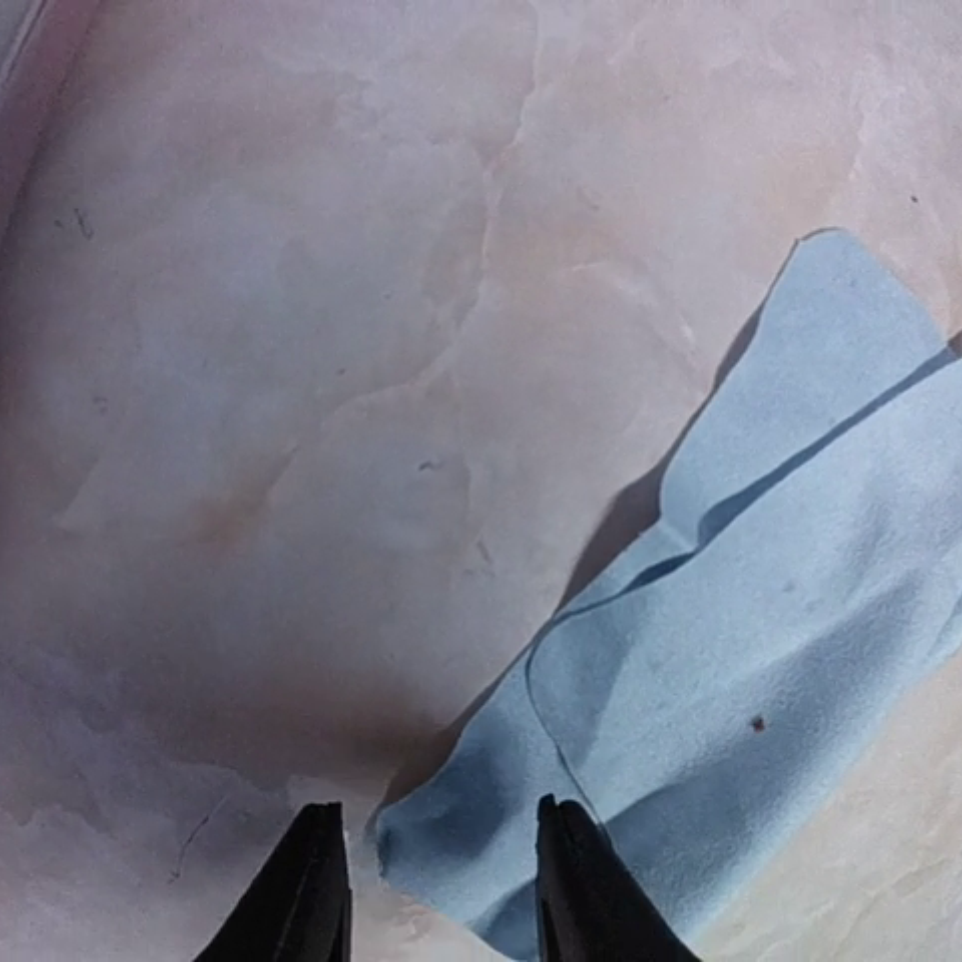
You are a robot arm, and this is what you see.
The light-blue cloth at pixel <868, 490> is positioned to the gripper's right.
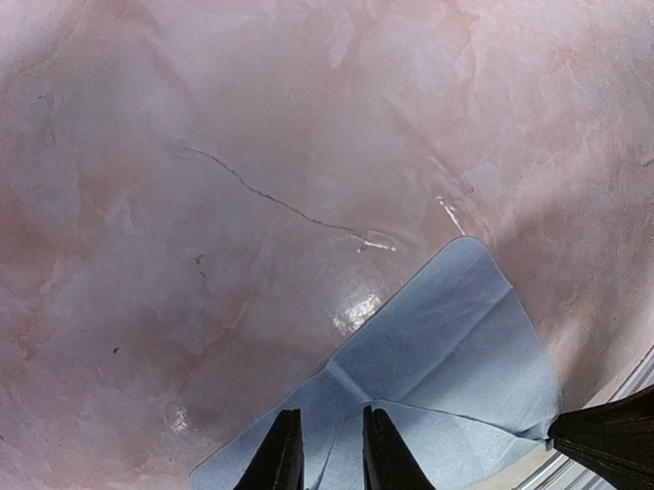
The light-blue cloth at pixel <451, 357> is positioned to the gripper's right.
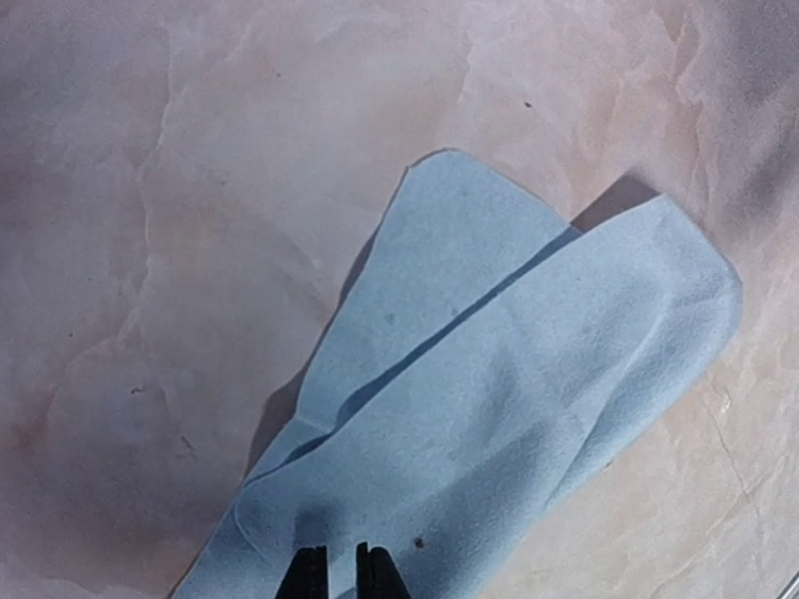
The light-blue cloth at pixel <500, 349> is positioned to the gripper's right.
